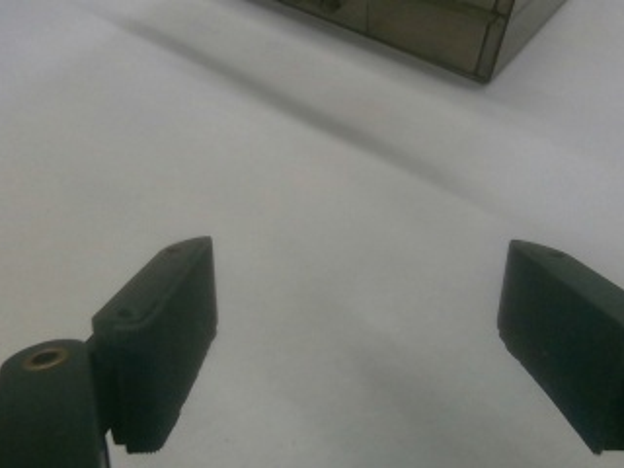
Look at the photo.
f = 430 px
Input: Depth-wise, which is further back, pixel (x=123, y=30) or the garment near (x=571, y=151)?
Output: not visible
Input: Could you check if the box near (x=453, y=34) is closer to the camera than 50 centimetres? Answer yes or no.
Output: yes
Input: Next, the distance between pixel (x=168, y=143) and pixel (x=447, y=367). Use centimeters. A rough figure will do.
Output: 18 centimetres
